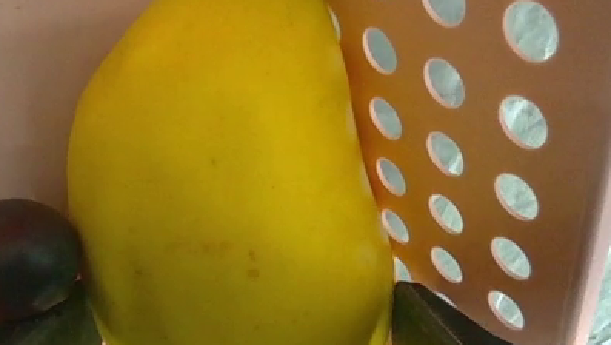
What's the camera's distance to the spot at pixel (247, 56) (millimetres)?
113 millimetres
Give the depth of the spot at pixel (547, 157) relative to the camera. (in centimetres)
9.9 centimetres
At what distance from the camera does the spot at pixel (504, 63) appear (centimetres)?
9.7 centimetres
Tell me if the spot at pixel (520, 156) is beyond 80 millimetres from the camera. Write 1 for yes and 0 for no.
1
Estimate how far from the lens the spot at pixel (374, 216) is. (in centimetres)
13.4 centimetres
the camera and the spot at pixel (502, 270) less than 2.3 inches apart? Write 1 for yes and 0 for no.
0
